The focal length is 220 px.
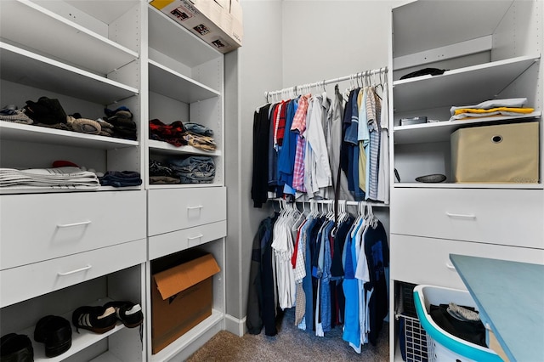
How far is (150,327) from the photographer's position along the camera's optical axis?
1.20 m

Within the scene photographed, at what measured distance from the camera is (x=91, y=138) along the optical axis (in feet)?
3.33

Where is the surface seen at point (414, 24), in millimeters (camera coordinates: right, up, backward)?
(820, 903, -1295)

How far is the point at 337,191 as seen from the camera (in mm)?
1502

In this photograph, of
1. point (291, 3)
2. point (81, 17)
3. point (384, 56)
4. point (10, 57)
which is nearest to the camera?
point (10, 57)

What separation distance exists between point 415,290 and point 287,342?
3.15ft

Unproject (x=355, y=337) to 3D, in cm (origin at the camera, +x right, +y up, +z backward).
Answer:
(49, -92, -132)

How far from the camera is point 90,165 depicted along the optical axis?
50.5 inches

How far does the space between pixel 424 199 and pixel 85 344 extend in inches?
67.4

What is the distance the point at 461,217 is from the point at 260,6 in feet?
6.86

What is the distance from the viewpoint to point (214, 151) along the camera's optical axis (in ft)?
5.30

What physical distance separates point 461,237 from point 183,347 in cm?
164

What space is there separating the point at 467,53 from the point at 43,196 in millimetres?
2421

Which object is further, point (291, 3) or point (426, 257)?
point (291, 3)

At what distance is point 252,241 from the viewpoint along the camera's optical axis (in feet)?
5.67

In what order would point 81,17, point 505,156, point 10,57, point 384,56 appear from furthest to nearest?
point 384,56
point 81,17
point 505,156
point 10,57

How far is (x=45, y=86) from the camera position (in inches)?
42.7

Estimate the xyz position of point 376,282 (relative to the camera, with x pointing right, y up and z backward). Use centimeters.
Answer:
(62, -60, -133)

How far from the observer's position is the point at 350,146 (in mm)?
1451

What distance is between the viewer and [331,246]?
4.73ft

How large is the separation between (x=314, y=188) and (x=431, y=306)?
842mm

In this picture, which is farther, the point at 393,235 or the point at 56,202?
the point at 393,235

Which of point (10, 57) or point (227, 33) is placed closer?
point (10, 57)
